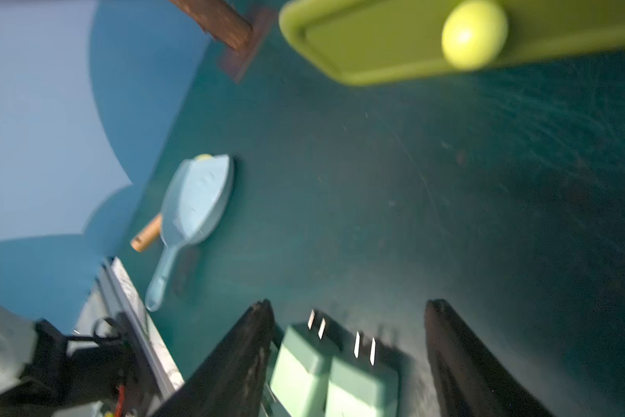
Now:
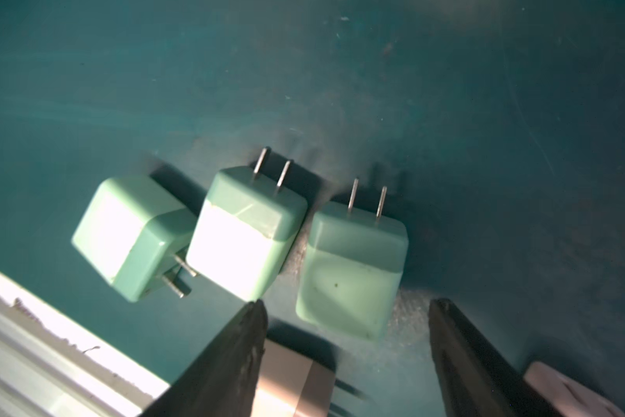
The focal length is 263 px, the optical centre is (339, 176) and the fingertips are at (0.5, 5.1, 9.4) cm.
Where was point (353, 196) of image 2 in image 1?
[357, 346]
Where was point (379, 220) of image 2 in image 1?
[373, 366]
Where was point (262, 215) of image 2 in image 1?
[307, 357]
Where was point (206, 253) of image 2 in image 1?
[279, 382]
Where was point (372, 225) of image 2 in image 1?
[368, 369]
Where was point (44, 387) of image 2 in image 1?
out of view
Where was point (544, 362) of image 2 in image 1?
out of view
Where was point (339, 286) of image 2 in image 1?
[344, 414]
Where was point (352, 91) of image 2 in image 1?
[363, 271]
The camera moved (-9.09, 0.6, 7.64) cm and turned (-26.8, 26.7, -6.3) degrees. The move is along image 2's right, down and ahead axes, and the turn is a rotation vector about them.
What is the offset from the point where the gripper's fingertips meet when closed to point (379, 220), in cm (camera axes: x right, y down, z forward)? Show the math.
Same point in image 1: (373, 366)
Lens distortion: small
Corrected for the turn = (373, 366) rotated by (26.8, -26.7, 6.3) degrees = (238, 218)
Parallax in x = 238 - 379 = -141 px
Pixels from centre = 238 - 339 = -101 px
Depth = (focal length · move right - pixels from centre · move ahead) / parallax = (263 · (-9.09) - (-101) · 7.64) / (-141) = (-2390.67 - (-771.64)) / (-141) = -1619.03 / (-141) = 11.5 cm
Right of the camera = (x - centre x) · depth / focal length = (379 - 339) · 11.5 / 263 = 1.7 cm
Down from the camera = (y - centre y) · depth / focal length = (220 - 176) · 11.5 / 263 = 1.9 cm
Offset = (right, down, depth) - fingertips = (1.7, 1.9, 11.5) - (0.5, 5.1, 9.4) = (1.2, -3.2, 2.1) cm
Between the fingers? no
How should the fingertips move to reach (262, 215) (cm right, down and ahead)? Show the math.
Same point in image 1: (307, 357)
Lens distortion: small
Corrected for the turn = (307, 357) rotated by (26.8, -26.7, 6.3) degrees = (169, 216)
Parallax in x = 169 - 262 = -93 px
Pixels from centre = 169 - 339 = -170 px
Depth = (focal length · move right - pixels from centre · move ahead) / parallax = (263 · (-9.09) - (-170) · 7.64) / (-93) = (-2390.67 - (-1298.8)) / (-93) = -1091.87 / (-93) = 11.7 cm
Right of the camera = (x - centre x) · depth / focal length = (262 - 339) · 11.7 / 263 = -3.4 cm
Down from the camera = (y - centre y) · depth / focal length = (215 - 176) · 11.7 / 263 = 1.7 cm
Offset = (right, down, depth) - fingertips = (-3.4, 1.7, 11.7) - (0.5, 5.1, 9.4) = (-3.9, -3.4, 2.3) cm
Between the fingers? no
